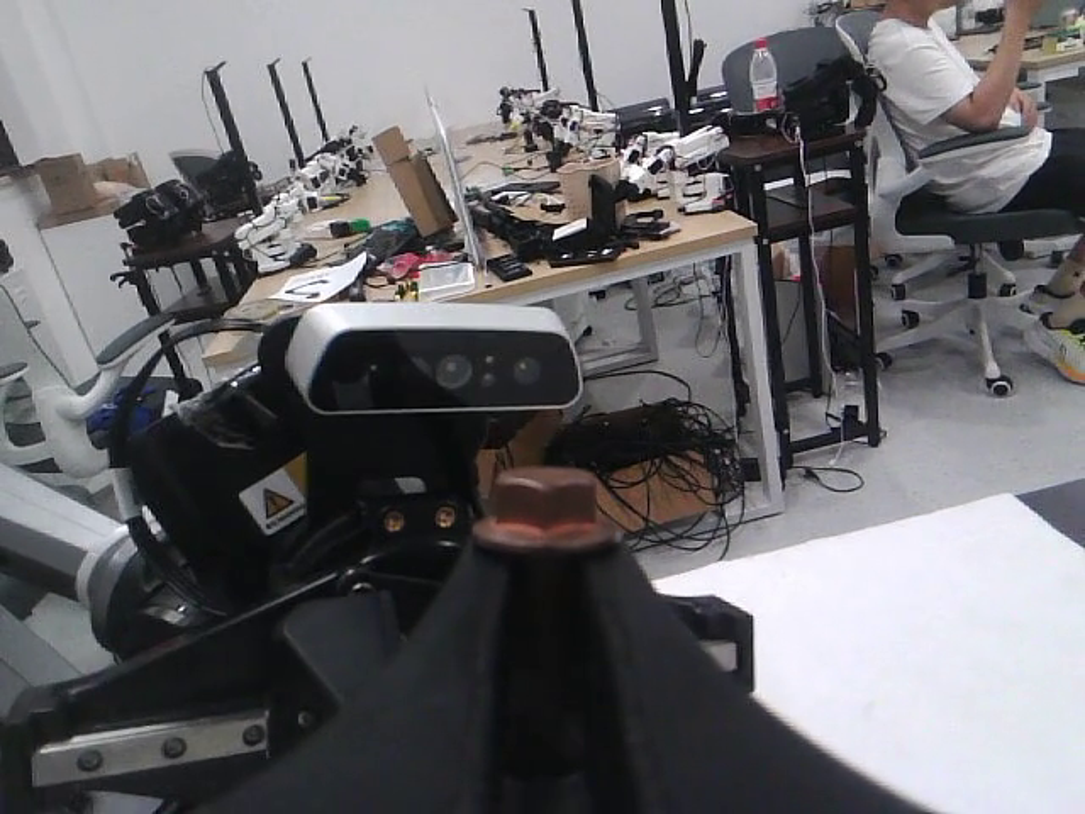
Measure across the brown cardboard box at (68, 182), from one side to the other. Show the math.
Physical span: about 19.7 cm
Edges: (47, 190), (90, 175)
Apparent span = sqrt((90 - 47)^2 + (190 - 175)^2) = 46 px
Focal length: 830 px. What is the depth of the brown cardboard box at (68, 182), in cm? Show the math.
Distance = focal length * physical span / apparent span = 830 * 19.7 / 46 = 355.5 cm
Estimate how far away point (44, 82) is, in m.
3.881
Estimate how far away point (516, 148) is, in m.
3.567
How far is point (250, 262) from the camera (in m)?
2.334
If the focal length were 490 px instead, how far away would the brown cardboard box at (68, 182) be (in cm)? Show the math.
Distance = focal length * physical span / apparent span = 490 * 19.7 / 46 = 209.8 cm
